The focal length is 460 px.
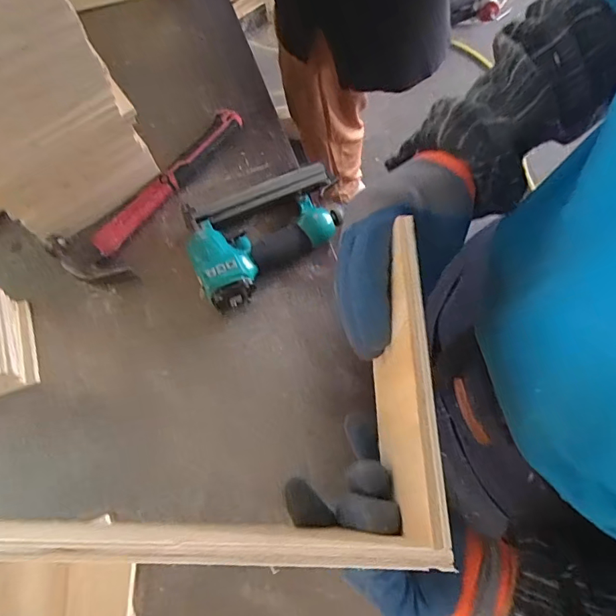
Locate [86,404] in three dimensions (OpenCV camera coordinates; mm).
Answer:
(-279, 122, 573)

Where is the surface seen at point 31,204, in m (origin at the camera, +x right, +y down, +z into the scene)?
(-0.347, -0.129, 0.578)

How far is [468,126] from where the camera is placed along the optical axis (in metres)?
0.32

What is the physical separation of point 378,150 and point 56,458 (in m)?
1.36

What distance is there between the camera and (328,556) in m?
0.21

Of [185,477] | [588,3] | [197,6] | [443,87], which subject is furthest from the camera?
[443,87]

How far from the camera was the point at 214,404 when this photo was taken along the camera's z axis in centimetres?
57.6

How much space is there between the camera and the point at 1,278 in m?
0.65

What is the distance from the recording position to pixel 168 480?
545 millimetres

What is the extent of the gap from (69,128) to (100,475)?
1.322 feet

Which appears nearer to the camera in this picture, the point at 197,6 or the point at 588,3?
the point at 588,3

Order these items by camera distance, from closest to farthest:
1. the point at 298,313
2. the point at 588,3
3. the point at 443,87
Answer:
the point at 588,3
the point at 298,313
the point at 443,87

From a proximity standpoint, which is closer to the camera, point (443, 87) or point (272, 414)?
point (272, 414)

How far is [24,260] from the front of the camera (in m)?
0.66

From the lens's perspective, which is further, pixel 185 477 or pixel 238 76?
pixel 238 76

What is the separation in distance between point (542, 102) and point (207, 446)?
485 millimetres

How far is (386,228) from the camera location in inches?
11.59

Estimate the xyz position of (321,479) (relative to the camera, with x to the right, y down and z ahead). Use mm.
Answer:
(15, 202, 534)

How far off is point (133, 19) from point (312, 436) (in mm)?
737

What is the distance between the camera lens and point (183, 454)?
556mm

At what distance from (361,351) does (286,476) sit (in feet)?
0.95

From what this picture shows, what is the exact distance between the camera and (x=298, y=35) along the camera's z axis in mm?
1047

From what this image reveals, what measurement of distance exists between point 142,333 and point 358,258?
1.316 feet
